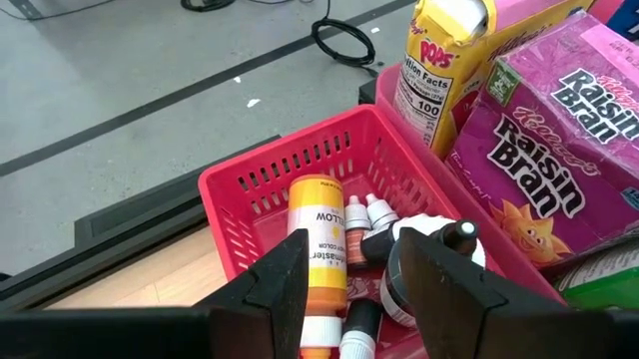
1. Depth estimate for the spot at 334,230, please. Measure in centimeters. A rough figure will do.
18cm
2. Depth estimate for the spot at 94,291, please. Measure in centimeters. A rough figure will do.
21cm
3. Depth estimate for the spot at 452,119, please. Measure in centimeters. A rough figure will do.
16cm
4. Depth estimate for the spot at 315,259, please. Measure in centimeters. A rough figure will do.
17cm
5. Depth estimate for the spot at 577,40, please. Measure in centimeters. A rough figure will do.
11cm
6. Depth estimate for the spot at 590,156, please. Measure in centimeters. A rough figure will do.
10cm
